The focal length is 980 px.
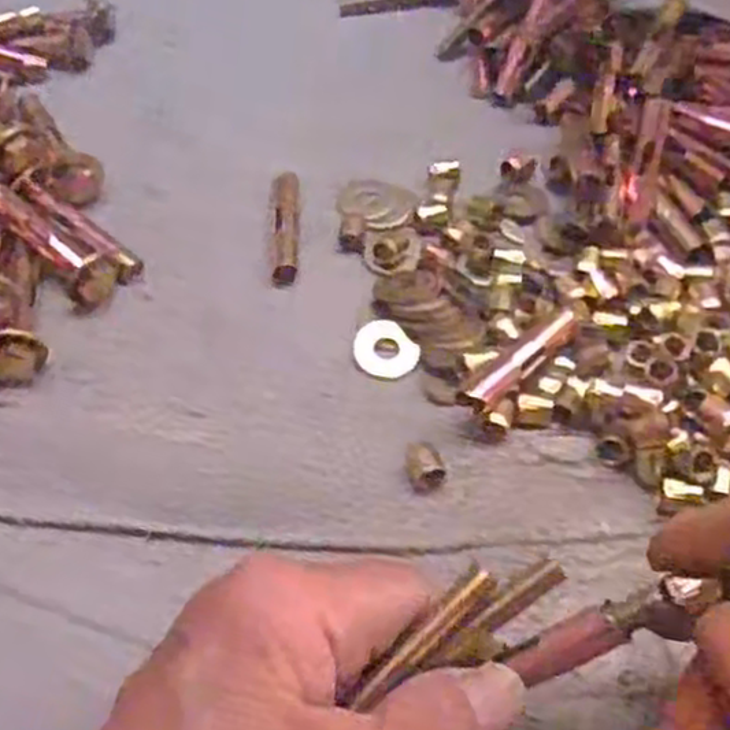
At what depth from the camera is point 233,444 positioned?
0.30m

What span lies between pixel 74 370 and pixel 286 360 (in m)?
0.07

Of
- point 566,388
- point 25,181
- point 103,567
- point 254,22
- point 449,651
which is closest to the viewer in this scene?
point 449,651

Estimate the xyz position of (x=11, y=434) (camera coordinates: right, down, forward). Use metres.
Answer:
(-0.107, 0.021, 0.294)

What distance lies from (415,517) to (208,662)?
98 mm

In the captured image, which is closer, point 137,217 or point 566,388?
point 566,388

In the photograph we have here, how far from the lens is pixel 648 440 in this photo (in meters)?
0.28

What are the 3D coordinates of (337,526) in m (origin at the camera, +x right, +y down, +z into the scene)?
(-0.008, 0.045, 0.279)

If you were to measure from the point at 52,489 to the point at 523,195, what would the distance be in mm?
193

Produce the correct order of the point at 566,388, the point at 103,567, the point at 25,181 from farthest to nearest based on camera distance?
1. the point at 25,181
2. the point at 566,388
3. the point at 103,567

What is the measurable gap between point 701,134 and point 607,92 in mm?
38

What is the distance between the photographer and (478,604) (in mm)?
226

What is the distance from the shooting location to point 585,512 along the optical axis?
280mm

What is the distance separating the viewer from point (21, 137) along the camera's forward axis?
337 mm

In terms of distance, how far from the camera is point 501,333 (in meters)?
0.31

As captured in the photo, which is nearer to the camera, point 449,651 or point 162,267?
point 449,651

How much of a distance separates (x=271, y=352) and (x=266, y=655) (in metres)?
0.14

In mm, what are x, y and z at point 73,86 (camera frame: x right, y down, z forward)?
(-121, -116, 396)

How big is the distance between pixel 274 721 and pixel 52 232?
0.651 ft

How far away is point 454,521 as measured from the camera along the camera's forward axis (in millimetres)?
278

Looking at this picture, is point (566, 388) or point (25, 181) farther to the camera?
point (25, 181)

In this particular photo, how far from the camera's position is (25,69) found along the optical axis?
1.286 ft

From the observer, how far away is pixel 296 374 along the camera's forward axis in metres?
0.31
